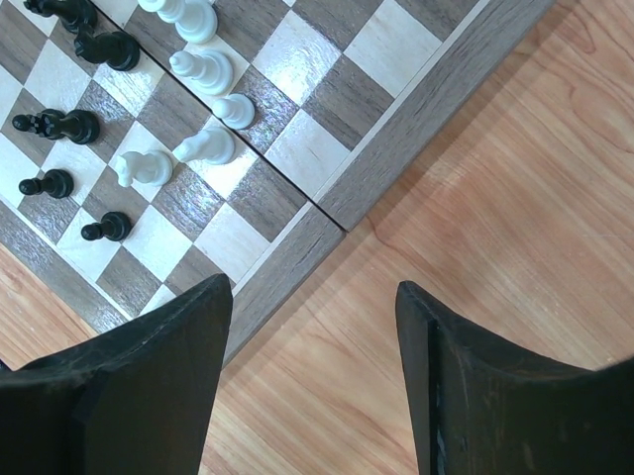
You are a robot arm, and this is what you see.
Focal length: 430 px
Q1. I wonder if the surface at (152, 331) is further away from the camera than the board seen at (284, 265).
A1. No.

